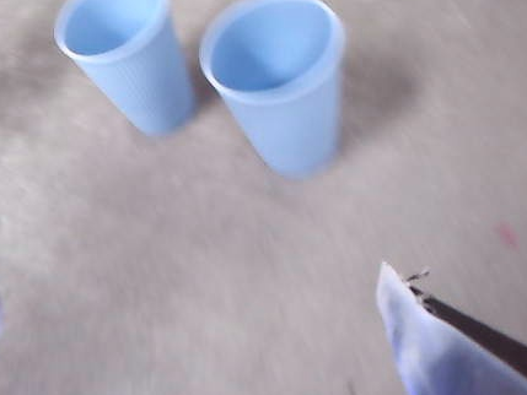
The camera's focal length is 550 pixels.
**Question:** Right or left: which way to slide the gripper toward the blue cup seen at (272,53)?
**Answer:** right

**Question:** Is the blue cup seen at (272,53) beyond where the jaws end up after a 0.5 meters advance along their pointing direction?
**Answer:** no

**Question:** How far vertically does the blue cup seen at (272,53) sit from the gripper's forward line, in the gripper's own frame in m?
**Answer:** 0.019 meters up

